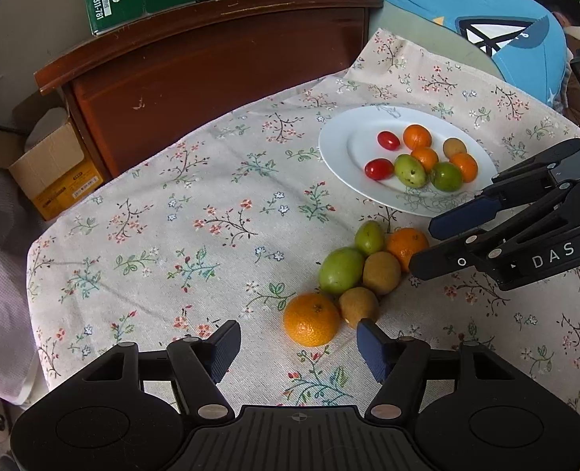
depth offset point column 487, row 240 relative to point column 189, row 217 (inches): -5.2
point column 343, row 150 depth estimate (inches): 11.7
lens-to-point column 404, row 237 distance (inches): 8.0
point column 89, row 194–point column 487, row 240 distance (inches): 21.2
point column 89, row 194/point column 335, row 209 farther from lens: point column 89, row 194
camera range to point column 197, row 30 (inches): 10.3
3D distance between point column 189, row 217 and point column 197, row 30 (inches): 8.4
